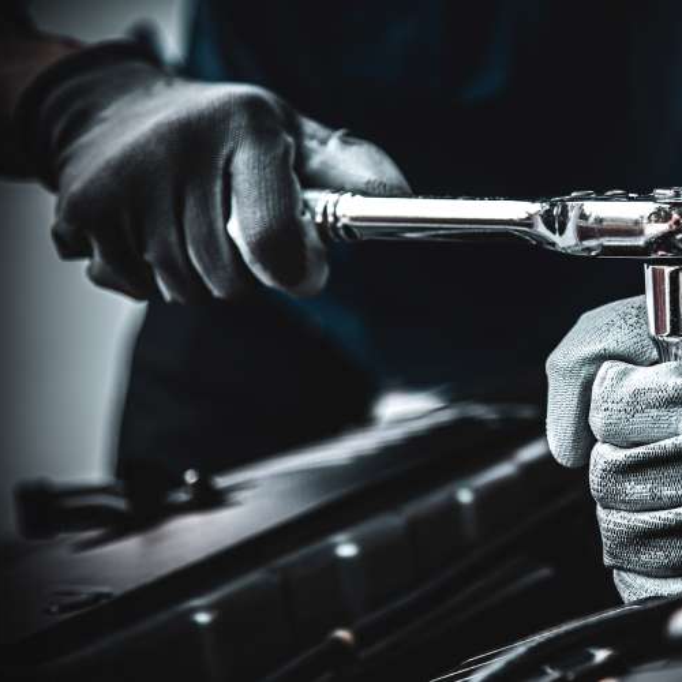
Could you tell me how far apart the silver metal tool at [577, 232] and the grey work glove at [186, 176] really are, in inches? Approx. 8.1 in
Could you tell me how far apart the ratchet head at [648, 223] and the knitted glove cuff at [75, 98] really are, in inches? Approx. 12.7 in
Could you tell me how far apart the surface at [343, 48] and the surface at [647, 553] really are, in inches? Approx. 18.9 in
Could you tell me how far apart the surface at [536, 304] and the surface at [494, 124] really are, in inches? Approx. 4.6 in
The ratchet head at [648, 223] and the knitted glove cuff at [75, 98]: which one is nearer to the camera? The ratchet head
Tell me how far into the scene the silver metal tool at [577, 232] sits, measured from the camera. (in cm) Approx. 51.9 cm
